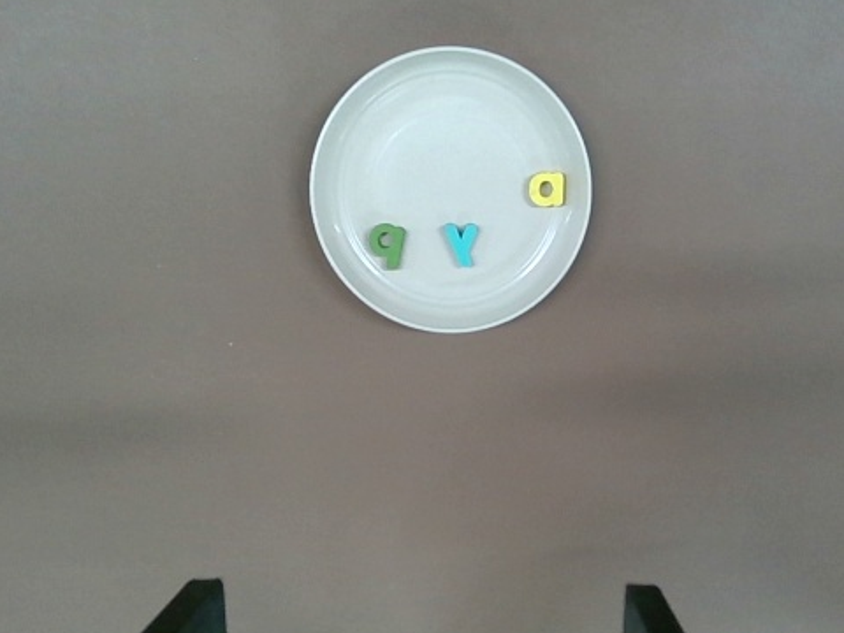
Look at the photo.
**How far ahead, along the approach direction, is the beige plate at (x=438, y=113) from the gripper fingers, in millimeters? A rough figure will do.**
339

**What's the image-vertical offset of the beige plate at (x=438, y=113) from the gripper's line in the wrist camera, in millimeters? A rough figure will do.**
up 190

